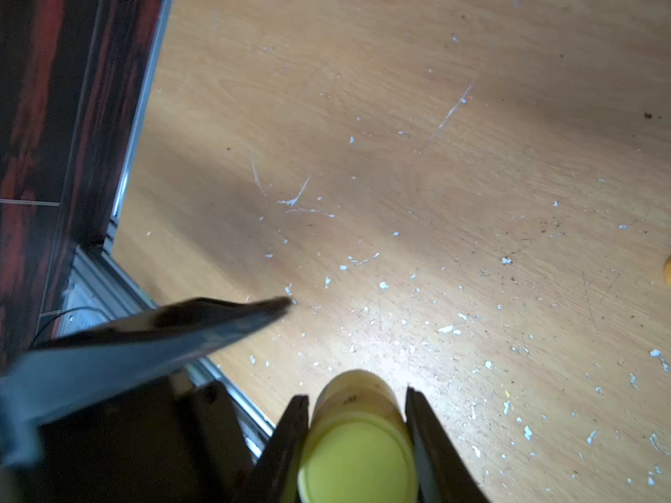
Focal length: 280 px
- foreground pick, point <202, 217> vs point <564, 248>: Point <564, 248>
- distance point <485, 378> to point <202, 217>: 39.7 centimetres
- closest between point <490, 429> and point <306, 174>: Point <490, 429>
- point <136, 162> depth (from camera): 47.7 centimetres
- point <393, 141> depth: 28.1 centimetres
